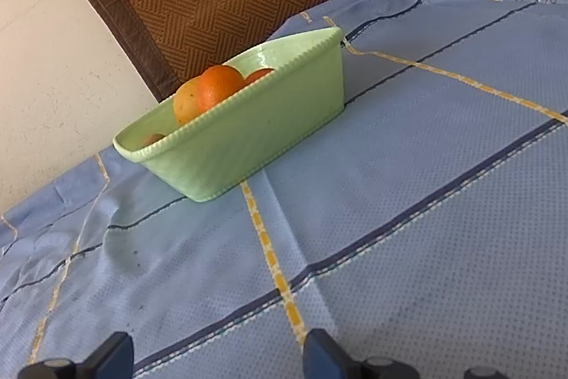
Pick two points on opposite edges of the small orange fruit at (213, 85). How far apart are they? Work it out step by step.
Actual span: about 3.2 cm
Opposite edges: (196, 97), (237, 70)
Span in the image = sqrt((237 - 196)^2 + (97 - 70)^2) = 49 px
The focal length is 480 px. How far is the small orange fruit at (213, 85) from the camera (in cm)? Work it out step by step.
Distance = focal length * actual span / span in the image = 480 * 3.2 / 49 = 31.3 cm
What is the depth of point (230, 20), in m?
0.519
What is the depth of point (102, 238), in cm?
37.3
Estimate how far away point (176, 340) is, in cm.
21.2
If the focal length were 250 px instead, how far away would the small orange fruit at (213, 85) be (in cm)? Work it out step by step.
Distance = focal length * actual span / span in the image = 250 * 3.2 / 49 = 16.3 cm
